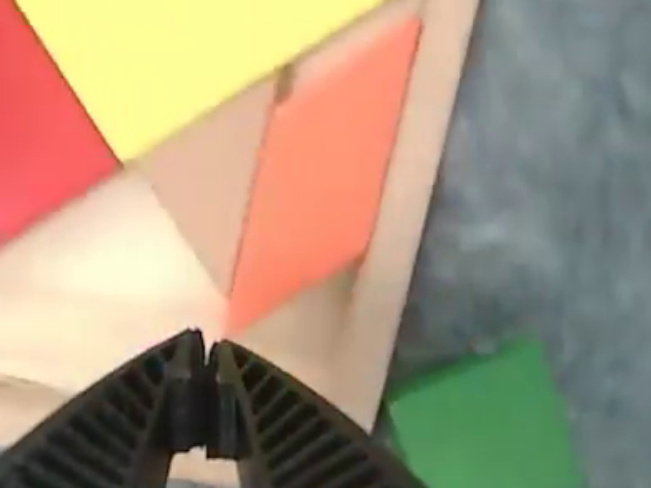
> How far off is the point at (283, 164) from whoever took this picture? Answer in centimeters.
15.6 centimeters
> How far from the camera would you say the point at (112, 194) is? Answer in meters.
0.156 meters
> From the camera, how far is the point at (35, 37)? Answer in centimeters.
14.6 centimeters
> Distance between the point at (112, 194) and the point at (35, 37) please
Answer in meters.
0.035 meters
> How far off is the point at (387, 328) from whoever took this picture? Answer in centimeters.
16.3 centimeters
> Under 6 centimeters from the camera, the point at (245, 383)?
no
